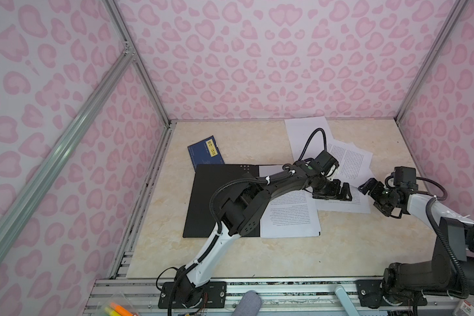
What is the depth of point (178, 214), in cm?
92.1
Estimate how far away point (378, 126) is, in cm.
121.1
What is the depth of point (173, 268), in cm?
73.3
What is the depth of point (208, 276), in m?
0.656
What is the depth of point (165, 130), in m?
1.261
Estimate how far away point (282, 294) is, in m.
0.763
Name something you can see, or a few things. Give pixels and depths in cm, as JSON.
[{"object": "red folder black inside", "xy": [207, 174], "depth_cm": 104.2}, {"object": "grey foam roller handle", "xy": [248, 308], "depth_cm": 69.8}]
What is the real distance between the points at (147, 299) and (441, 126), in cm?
122.9
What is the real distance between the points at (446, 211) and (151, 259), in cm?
87.6
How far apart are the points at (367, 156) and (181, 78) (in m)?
0.899
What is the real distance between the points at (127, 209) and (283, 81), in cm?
83.7
